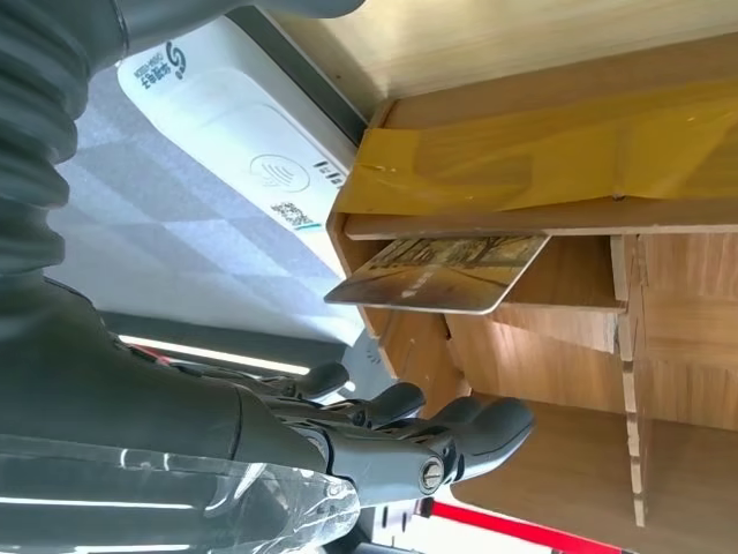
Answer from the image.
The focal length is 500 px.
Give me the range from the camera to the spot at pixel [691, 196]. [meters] approx. 0.125 meters
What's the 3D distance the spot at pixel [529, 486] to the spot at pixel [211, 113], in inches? approx. 9.0 inches
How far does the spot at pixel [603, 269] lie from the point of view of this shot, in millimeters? approx. 154 millimeters
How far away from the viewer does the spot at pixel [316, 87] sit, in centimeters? approx. 20.5 centimeters
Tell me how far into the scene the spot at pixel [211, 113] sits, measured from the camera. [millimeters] approx. 213 millimeters
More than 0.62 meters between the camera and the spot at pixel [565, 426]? no
